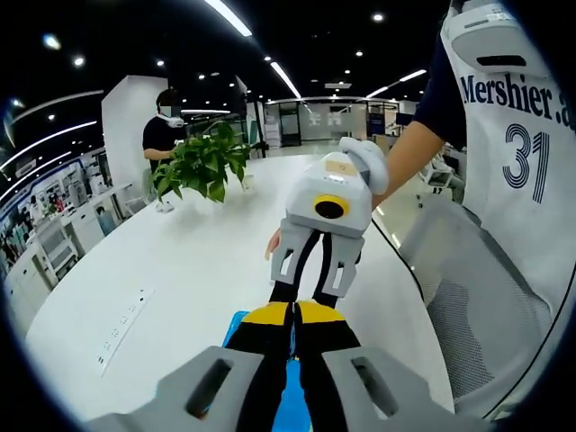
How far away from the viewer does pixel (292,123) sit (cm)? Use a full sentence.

Relative to the camera, pixel (292,123) sits at a depth of 556.5 centimetres.

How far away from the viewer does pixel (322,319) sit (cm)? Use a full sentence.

Relative to the camera, pixel (322,319) sits at a depth of 8.9 centimetres.

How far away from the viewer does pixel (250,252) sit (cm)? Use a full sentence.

Relative to the camera, pixel (250,252) sits at a depth of 46.8 centimetres.

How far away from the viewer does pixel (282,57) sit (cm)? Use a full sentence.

Relative to the camera, pixel (282,57) sits at a depth of 296.6 centimetres.

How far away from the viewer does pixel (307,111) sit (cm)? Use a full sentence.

Relative to the camera, pixel (307,111) sits at a depth of 539.3 centimetres.

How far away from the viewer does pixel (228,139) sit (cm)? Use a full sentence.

Relative to the camera, pixel (228,139) sits at a depth of 62.9 centimetres.

